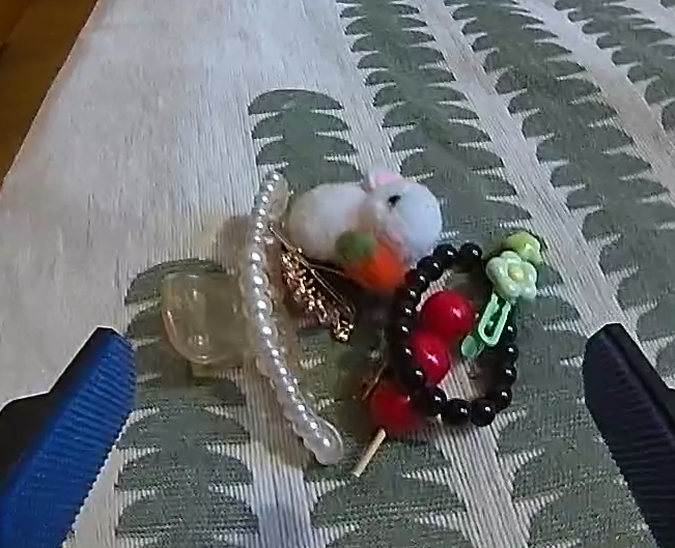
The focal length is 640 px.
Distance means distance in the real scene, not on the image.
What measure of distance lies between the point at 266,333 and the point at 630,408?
0.430 ft

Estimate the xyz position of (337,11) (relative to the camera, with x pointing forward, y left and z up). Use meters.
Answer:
(0.354, 0.000, 0.153)

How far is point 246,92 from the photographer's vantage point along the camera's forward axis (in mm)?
315

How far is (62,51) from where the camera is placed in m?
1.202

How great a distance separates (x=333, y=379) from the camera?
0.223 meters

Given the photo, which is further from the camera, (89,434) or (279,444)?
(279,444)

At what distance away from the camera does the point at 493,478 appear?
7.54 inches

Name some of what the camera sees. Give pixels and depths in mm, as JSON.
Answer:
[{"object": "bed", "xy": [553, 67], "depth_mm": 295}]

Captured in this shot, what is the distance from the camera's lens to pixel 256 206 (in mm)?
233

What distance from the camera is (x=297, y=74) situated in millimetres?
322

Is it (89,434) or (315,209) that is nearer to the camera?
(89,434)

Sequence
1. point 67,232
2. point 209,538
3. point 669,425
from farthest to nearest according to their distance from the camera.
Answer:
point 67,232 > point 209,538 > point 669,425

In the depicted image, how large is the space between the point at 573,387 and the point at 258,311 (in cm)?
10.9

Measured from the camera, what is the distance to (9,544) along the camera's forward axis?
6.9 centimetres

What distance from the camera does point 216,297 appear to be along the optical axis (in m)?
0.218

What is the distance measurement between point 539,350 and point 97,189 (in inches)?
8.52

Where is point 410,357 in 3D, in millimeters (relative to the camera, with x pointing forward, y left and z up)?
(200, -23, -27)

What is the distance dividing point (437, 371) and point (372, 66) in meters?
0.182
